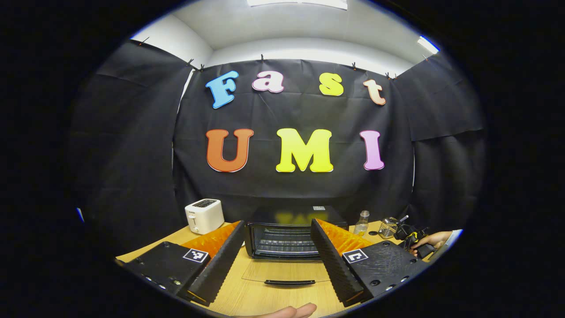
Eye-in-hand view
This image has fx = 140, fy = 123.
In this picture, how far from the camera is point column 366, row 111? About 73.3 centimeters.
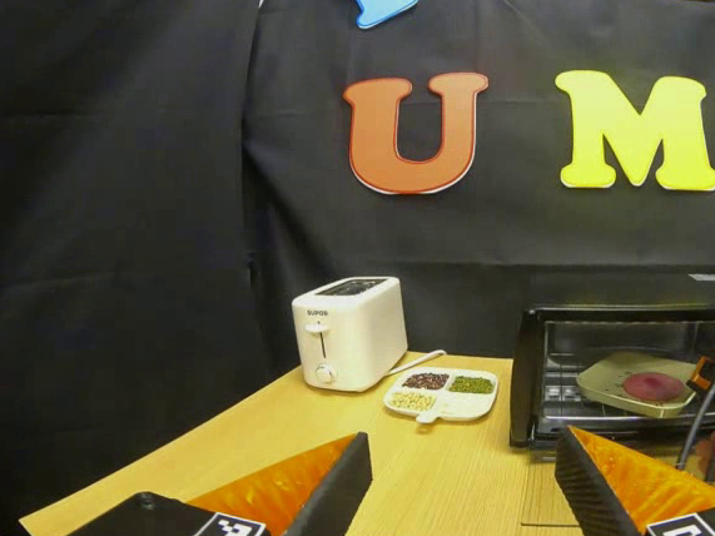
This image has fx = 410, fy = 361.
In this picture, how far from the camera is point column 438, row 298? About 77.5 centimeters.
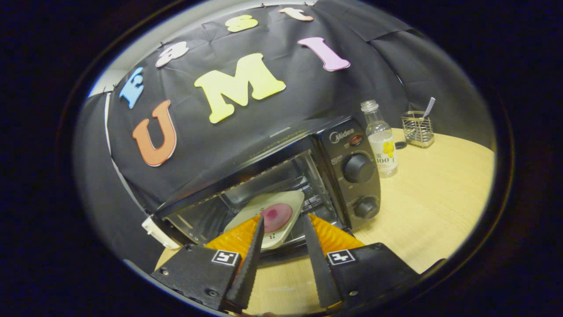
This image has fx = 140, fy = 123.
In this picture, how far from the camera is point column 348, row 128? About 13.5 centimeters.
